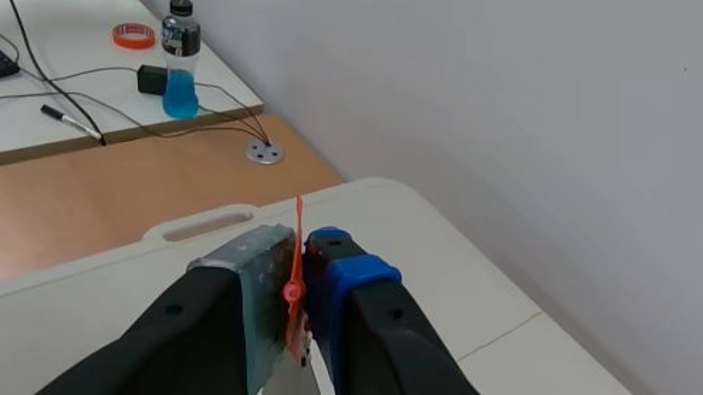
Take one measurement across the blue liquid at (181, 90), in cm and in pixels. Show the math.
Actual size ≈ 8.9 cm
Endpoints: (181, 70), (181, 117)
Apparent size = 117 - 70 = 47 px
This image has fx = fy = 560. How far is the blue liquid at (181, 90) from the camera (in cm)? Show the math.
Depth = focal length · actual size / apparent size = 560 · 8.9 / 47 = 106.0 cm
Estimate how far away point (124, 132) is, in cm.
102.7
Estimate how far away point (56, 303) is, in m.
0.50
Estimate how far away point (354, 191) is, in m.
0.71
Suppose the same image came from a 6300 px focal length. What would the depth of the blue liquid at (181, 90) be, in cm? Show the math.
Depth = focal length · actual size / apparent size = 6300 · 8.9 / 47 = 1193.0 cm
